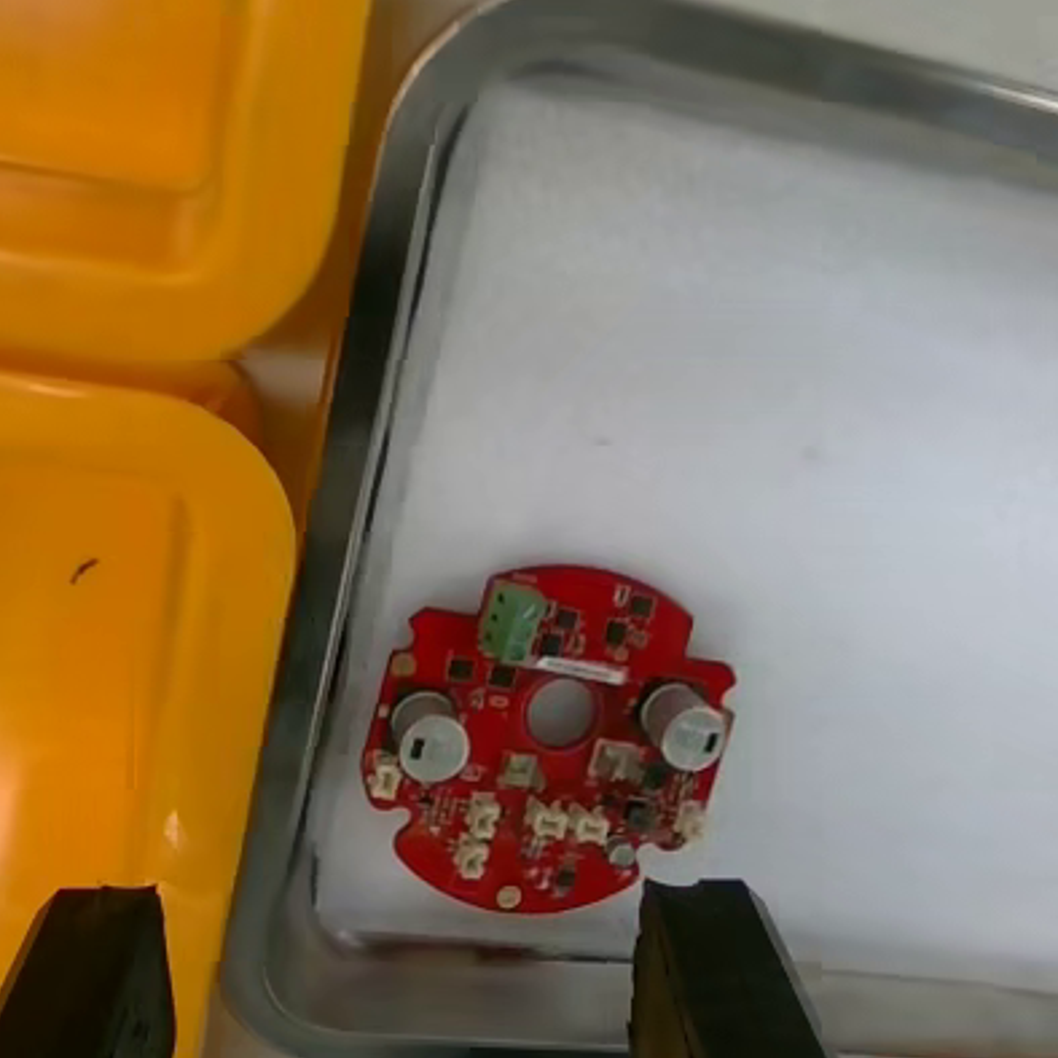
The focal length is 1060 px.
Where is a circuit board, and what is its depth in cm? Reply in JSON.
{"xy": [543, 742], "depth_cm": 26.1}
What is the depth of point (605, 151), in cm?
22.7
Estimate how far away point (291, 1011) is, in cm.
25.5
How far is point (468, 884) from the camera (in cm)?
26.1
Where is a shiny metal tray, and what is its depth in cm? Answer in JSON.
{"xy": [280, 962], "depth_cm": 25.8}
